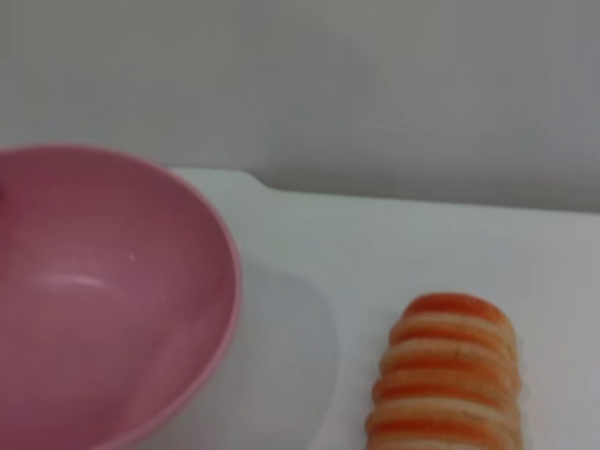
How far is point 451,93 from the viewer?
0.375 metres

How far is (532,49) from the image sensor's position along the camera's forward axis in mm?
335

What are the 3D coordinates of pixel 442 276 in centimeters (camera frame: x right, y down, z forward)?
(8.9, 3.3, 37.5)

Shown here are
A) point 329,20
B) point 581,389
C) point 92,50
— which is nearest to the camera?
point 581,389

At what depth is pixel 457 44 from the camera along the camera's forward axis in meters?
0.351

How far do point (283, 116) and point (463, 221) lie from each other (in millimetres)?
157

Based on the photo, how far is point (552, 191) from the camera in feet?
1.331

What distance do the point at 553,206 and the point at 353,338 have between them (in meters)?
0.184

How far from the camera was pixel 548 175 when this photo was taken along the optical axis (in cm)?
39.6

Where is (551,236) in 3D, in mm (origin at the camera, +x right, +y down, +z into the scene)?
(165, 7, 385)

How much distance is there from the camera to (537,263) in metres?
0.370

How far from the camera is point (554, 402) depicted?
1.002 ft

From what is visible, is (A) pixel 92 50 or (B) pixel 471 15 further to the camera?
(A) pixel 92 50

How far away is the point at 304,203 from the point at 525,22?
0.198 m

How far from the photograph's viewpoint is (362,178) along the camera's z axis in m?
0.458

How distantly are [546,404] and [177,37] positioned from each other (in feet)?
1.129

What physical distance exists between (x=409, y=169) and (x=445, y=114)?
59mm

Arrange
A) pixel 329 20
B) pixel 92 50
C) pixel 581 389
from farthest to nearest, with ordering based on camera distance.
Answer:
pixel 92 50
pixel 329 20
pixel 581 389

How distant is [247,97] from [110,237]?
15.3 cm

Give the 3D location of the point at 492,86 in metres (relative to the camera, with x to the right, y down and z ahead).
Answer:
(0.118, -0.088, 0.361)

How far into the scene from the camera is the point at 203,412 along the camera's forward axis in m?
0.329

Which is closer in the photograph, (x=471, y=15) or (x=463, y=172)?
(x=471, y=15)

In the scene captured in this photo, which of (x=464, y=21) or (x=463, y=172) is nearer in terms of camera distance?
(x=464, y=21)
